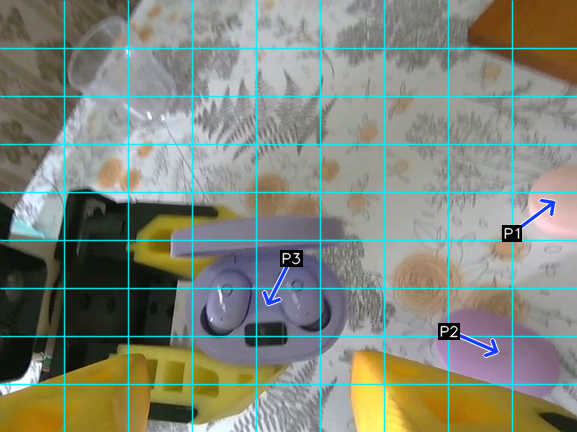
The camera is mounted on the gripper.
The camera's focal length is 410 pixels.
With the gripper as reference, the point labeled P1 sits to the right.
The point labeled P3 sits 0.054m from the gripper's fingertips.
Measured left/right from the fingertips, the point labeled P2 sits 0.135m to the right.
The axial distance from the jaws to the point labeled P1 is 0.140m.
